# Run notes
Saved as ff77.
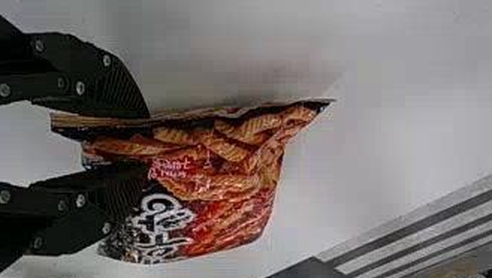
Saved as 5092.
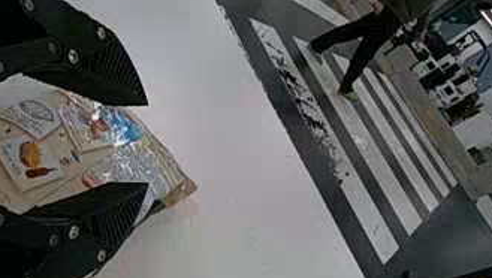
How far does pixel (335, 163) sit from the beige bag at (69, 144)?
95.9 inches
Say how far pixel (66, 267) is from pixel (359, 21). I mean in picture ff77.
16.0 inches
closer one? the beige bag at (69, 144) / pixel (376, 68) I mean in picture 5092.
the beige bag at (69, 144)
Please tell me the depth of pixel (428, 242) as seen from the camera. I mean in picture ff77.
162.3 inches
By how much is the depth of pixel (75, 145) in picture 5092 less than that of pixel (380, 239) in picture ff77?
124.4 inches
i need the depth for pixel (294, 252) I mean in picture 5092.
18.3 inches
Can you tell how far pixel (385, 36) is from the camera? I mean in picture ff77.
9.6 inches
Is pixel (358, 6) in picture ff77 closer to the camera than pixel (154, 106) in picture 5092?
yep
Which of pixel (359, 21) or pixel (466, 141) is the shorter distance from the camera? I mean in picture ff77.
pixel (359, 21)
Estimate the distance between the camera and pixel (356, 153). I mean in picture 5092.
116.1 inches
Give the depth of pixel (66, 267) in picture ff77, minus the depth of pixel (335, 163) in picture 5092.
-84.8 inches
